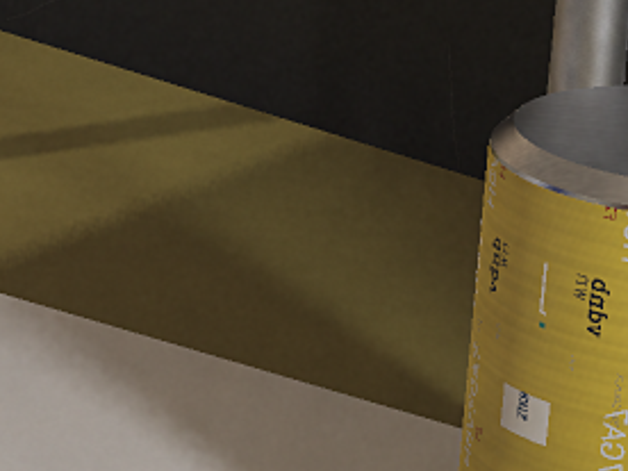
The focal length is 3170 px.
- For this image, is the camera closer to the surface at [317, 180] or not, when compared with the surface at [271, 394]?
- no
- How far does the surface at [535, 283] lie from the point of view of this shot, in centimetres? Use a full sentence.
- The surface at [535, 283] lies at roughly 58.1 centimetres from the camera.
- Can you tell if the surface at [112, 139] is more than 200 centimetres away from the camera?
- no
- Out of the surface at [474, 428] and the surface at [267, 351], which one is the farther away? Use a full sentence.
- Looking at the surface at [474, 428] and the surface at [267, 351], the one further back is the surface at [267, 351].
- Give me the depth of the surface at [58, 394]. [centimetres] Use a full sentence.
- In camera coordinates, the surface at [58, 394] has a depth of 72.7 centimetres.
- Can you measure the surface at [317, 180] to the surface at [271, 394], in centimetres? Use a full sentence.
- Measured point to point, the surface at [317, 180] and the surface at [271, 394] are 19.4 centimetres apart.
